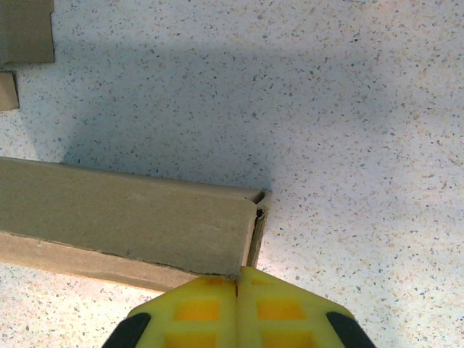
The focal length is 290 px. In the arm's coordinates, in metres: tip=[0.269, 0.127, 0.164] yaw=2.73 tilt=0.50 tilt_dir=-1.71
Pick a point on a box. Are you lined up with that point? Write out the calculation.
Box: at (9, 97)
Where the gripper would land: (262, 220)
Offset right in the image ≈ -0.247 m
Offset up in the image ≈ 0.119 m
Image right, in the arm's axes = (cos(yaw), sin(yaw)) = (cos(2.73), sin(2.73)) = (-0.916, 0.400)
Image up, in the arm's axes = (-sin(yaw), cos(yaw)) = (-0.400, -0.916)
Move = offset right × image right + offset up × image up = -0.247 × (-0.916, 0.400) + 0.119 × (-0.400, -0.916) = (0.179, -0.208) m
New position = tip + move = (0.269, 0.127) + (0.179, -0.208) = (0.448, -0.081) m
Distance to move = √(0.179² + (-0.208)²) = 0.274 m
Lined up (within 0.02 m)? 0.274 ≥ 0.02, so no
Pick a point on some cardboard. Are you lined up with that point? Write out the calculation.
Cardboard: at (126, 228)
Where the gripper would land: (262, 220)
Offset right in the image ≈ -0.044 m
Offset up in the image ≈ 0.016 m (as if seen from straight overhead; perspective puts the point's pixel below the landing spot)
Image right, in the arm's axes = (cos(yaw), sin(yaw)) = (cos(2.73), sin(2.73)) = (-0.916, 0.400)
Image up, in the arm's axes = (-sin(yaw), cos(yaw)) = (-0.400, -0.916)
Move = offset right × image right + offset up × image up = -0.044 × (-0.916, 0.400) + 0.016 × (-0.400, -0.916) = (0.034, -0.032) m
New position = tip + move = (0.269, 0.127) + (0.034, -0.032) = (0.303, 0.095) m
Distance to move = √(0.034² + (-0.032)²) = 0.047 m
Lined up (within 0.02 m)? 0.047 ≥ 0.02, so no
